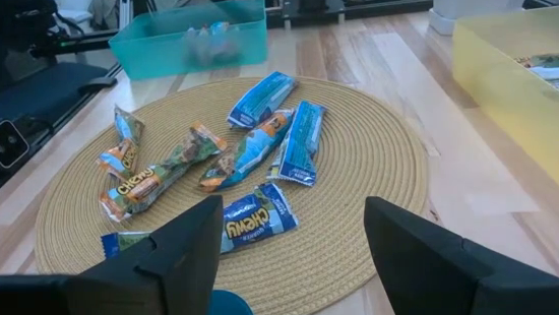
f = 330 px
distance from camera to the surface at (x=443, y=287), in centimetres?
~7.0 centimetres
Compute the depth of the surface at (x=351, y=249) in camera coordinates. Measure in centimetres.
~22.8 centimetres
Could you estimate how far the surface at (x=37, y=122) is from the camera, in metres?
~0.434 metres
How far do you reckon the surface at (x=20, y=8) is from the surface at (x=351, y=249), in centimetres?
~82.9 centimetres
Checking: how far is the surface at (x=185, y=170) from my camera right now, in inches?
~12.4 inches
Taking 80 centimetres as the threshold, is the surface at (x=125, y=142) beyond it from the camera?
no
